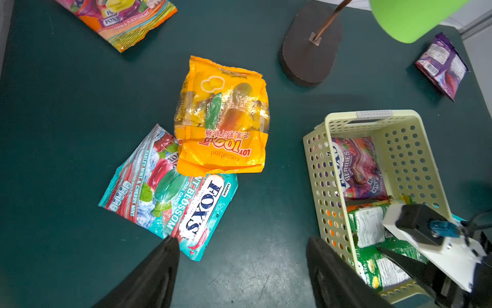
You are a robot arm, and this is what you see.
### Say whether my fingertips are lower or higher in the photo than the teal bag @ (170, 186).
Lower

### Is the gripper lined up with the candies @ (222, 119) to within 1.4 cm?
No

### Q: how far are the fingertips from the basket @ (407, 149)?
39.6 cm

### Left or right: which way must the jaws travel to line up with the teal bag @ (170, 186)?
Left

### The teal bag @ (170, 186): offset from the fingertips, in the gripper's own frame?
Left: 10.6 cm; down: 7.1 cm; forward: 13.9 cm

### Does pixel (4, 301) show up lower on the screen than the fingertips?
Yes

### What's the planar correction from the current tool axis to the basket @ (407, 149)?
Right: 31.6 cm; down: 6.1 cm

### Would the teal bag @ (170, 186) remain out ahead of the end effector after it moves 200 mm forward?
No

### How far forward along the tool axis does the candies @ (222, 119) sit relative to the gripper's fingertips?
19.6 cm

